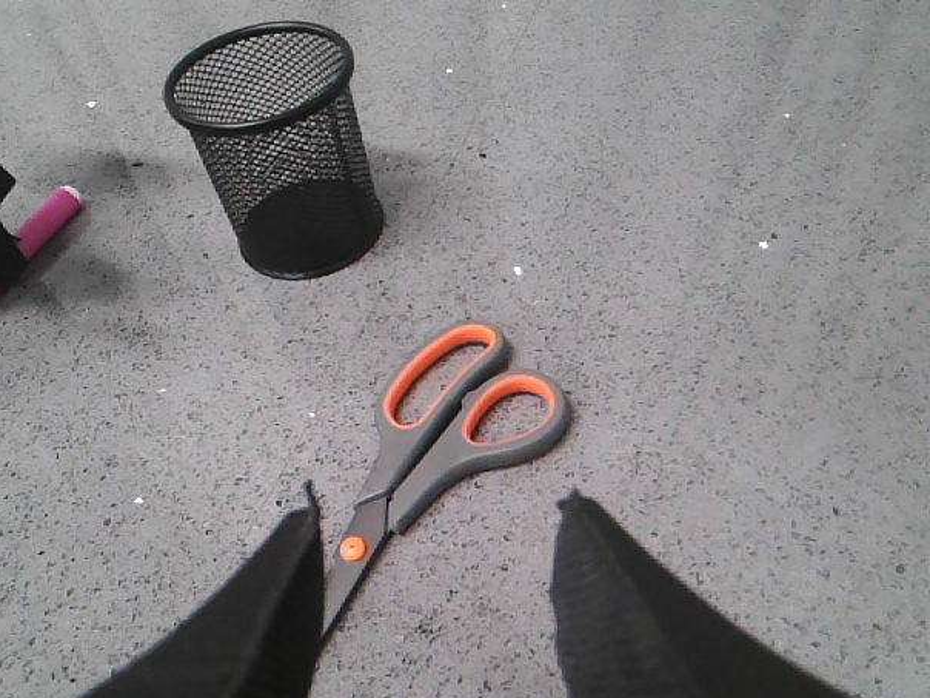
Q1. what's the forward distance to the scissors at (453,404) from the fingertips along the gripper's pointing direction
A1. 0.198m

Q2. tool tip to the pen at (46,216), distance please
A2. 0.419m

Q3. Hey, is the hand aimed at the scissors at (453,404) to within about 0.04m?
A3. no

